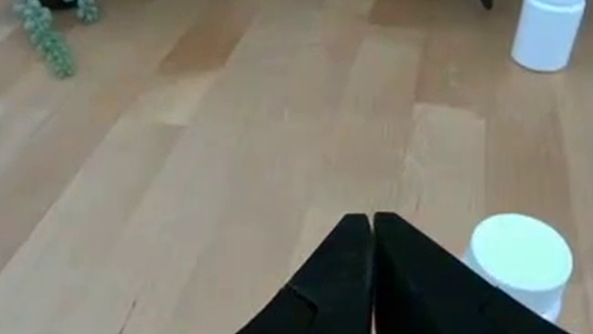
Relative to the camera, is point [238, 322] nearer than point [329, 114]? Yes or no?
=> Yes.
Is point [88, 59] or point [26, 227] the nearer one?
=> Point [26, 227].
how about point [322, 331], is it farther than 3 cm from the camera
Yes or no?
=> Yes.
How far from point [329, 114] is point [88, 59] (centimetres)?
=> 19.4 cm.
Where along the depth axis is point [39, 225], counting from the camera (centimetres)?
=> 32.1 cm.
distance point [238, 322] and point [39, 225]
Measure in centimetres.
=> 12.7 cm.
